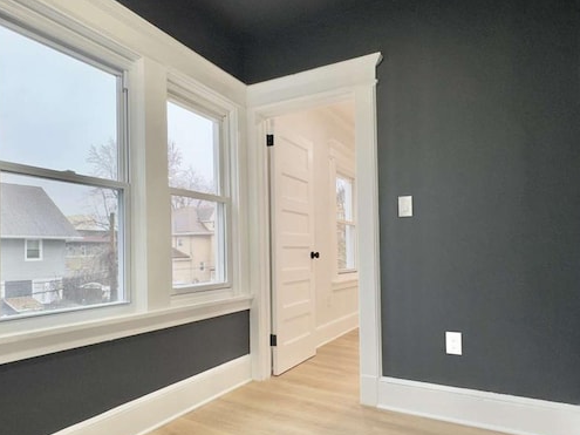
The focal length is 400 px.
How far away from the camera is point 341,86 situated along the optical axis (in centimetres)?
281

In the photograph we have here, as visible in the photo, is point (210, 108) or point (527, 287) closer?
point (527, 287)

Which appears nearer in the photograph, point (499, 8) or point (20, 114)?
point (20, 114)

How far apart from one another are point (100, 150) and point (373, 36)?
188cm

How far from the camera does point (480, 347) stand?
231cm

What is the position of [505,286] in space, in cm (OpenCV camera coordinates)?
(120, 39, 228)

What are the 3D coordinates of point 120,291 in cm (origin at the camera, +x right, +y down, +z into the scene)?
(-94, 41, 215)

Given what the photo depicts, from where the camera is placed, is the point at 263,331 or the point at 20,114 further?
the point at 263,331

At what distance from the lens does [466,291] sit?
2.37 meters

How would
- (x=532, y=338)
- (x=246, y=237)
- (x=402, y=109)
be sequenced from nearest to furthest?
(x=532, y=338)
(x=402, y=109)
(x=246, y=237)

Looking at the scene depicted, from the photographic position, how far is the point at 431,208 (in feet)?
8.18

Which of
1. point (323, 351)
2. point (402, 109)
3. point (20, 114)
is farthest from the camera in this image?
point (323, 351)

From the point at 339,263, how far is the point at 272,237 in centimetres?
200

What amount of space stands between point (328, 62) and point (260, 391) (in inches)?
93.3

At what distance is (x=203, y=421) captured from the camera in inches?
89.6

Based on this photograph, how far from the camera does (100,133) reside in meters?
2.13

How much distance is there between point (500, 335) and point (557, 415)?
46 cm

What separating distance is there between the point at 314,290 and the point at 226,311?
1357mm

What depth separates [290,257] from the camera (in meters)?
3.49

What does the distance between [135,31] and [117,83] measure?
0.30 metres

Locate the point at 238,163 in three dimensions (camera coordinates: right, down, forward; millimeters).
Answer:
(-397, -406, 3069)

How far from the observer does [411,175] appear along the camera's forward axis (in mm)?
2570

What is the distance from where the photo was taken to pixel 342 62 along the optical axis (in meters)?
2.81
